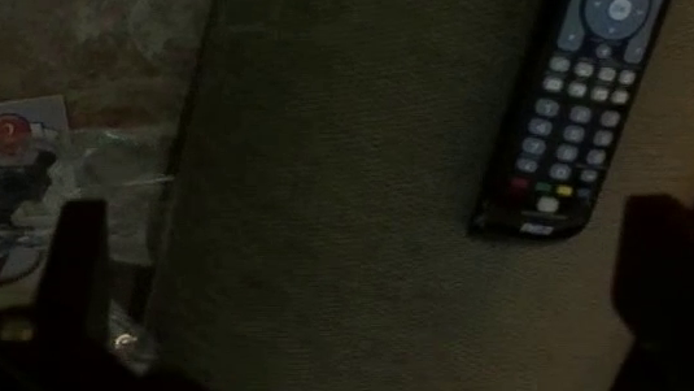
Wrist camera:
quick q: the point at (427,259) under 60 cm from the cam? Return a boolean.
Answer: True
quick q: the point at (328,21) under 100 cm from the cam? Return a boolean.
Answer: True
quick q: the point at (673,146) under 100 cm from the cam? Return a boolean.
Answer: True
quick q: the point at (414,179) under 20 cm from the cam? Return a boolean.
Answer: False
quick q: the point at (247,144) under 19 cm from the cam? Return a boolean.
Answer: False
